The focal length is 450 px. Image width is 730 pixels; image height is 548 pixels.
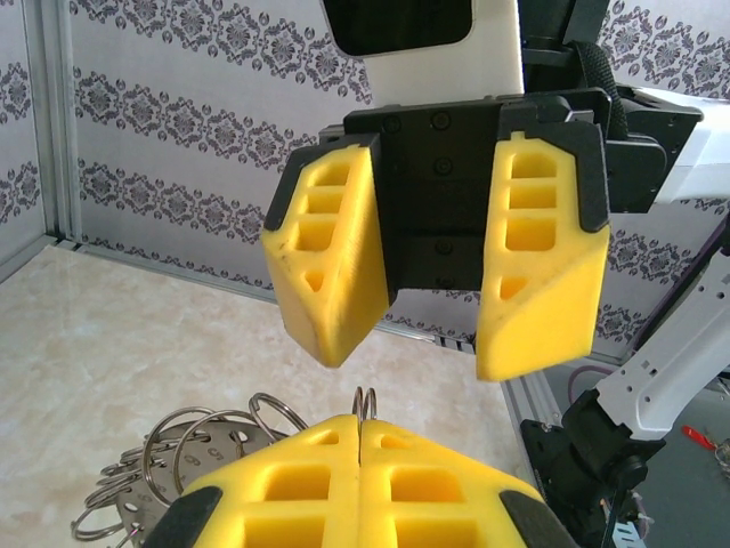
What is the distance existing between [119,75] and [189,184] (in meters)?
0.171

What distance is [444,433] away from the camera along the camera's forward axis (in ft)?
1.890

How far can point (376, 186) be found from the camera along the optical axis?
14.0 cm

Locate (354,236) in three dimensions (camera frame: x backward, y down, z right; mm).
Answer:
(-116, -11, -1)

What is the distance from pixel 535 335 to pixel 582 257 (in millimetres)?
18

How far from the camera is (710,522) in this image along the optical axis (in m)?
0.574

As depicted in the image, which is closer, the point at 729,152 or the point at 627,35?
the point at 729,152

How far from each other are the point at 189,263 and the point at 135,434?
369 mm

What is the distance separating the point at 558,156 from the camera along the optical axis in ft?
0.364

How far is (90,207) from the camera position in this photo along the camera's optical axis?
2.369ft

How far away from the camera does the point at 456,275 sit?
16.8 centimetres

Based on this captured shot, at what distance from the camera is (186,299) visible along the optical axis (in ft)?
2.114

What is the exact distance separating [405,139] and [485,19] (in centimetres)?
4.0

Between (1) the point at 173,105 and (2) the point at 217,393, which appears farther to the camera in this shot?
(1) the point at 173,105

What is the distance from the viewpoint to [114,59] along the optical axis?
0.604 m

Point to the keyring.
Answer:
(367,403)

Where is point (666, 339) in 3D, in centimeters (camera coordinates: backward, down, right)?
(-42.7, 5.9, 29.8)

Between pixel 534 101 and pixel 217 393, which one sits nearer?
pixel 534 101
